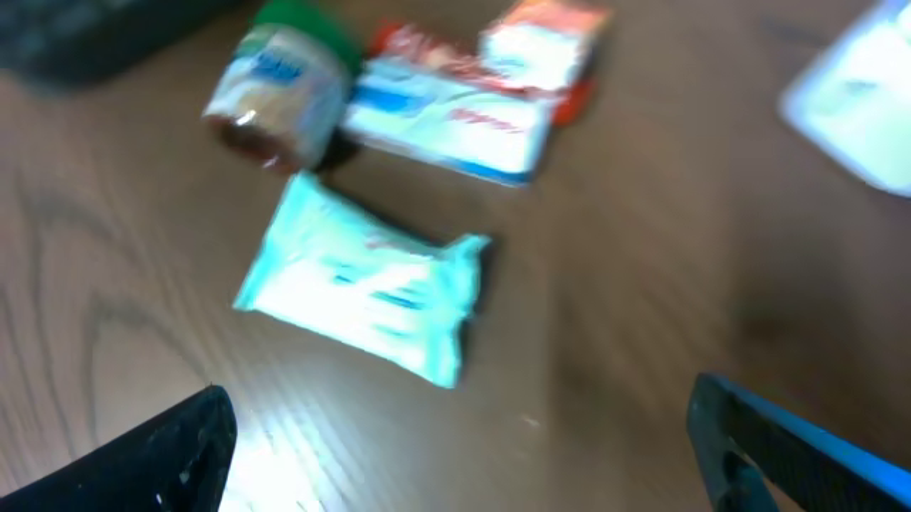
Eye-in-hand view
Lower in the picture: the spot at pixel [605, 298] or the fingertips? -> The fingertips.
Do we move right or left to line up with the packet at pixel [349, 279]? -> Left.
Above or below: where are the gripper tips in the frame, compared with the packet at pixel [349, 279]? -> Below.
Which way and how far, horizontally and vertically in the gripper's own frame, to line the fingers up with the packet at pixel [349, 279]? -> 5.7 cm to the left, then 4.7 cm down.
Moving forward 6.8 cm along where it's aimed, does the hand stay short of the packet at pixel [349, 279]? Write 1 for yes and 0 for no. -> 1
